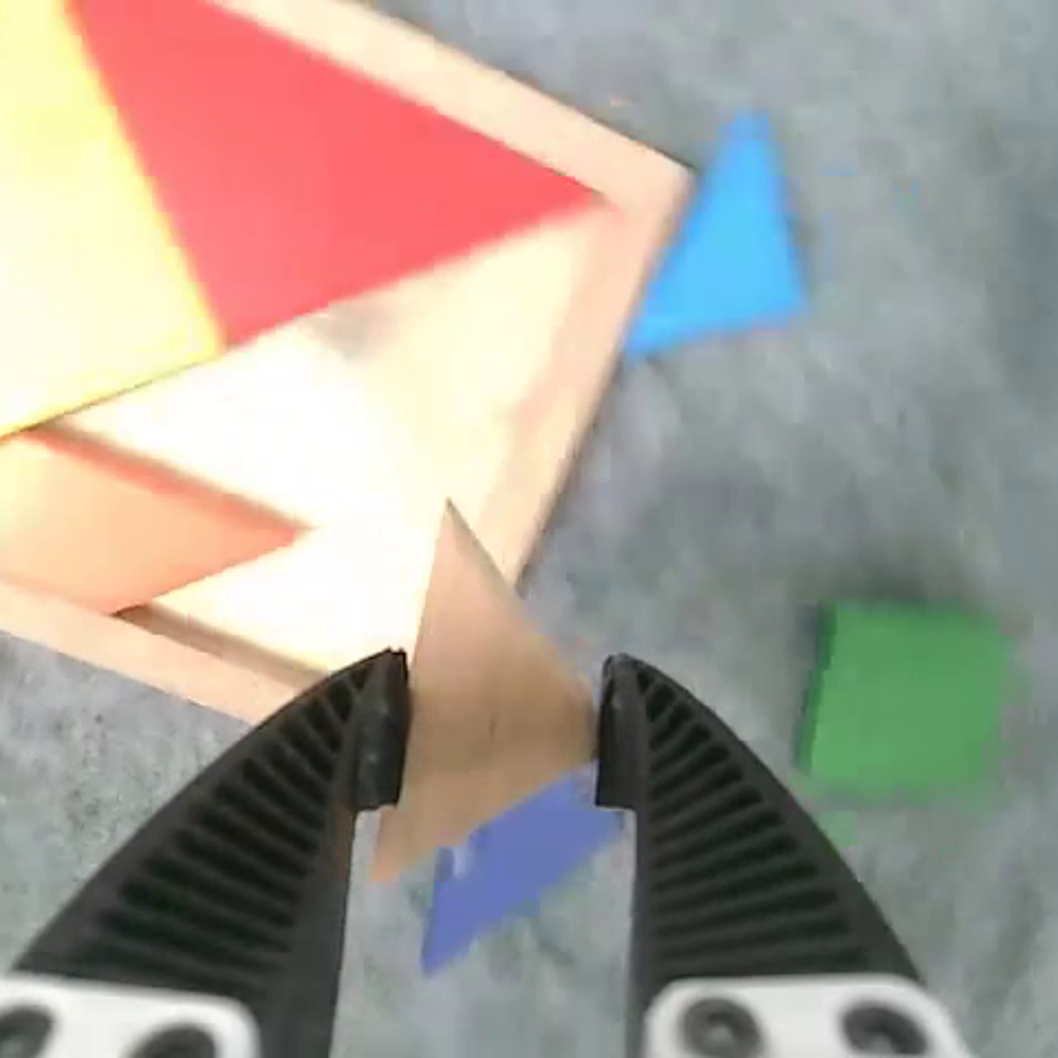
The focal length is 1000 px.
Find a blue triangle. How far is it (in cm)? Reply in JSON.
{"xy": [728, 276], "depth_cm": 17.6}
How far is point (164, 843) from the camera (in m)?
0.090
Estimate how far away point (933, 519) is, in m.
0.197
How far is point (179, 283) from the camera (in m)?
0.167
